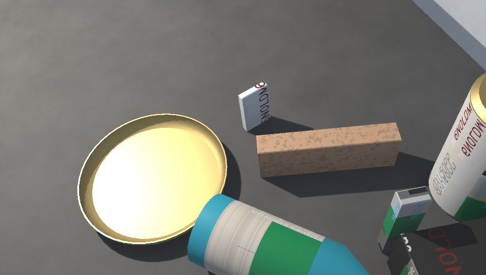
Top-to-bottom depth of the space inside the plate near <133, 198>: 1.1 centimetres
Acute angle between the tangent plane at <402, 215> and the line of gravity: 0°
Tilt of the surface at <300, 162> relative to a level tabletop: 90°
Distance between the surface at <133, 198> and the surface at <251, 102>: 14.3 centimetres
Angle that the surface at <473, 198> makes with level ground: 90°
